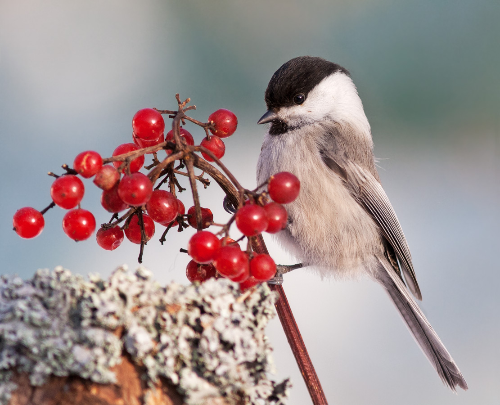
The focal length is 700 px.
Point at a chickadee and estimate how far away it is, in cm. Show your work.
Pixel: (339, 191)
Opposite edges: (282, 66), (452, 388)
Apparent size = √((452 − 282)² + (388 − 66)²) = 364 px
True size ≈ 11.4 cm
Depth = focal length × true size ÷ apparent size = 700 × 11.4 ÷ 364 = 21.9 cm
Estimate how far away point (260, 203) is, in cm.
14.3
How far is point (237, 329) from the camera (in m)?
0.134
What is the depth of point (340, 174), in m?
0.214
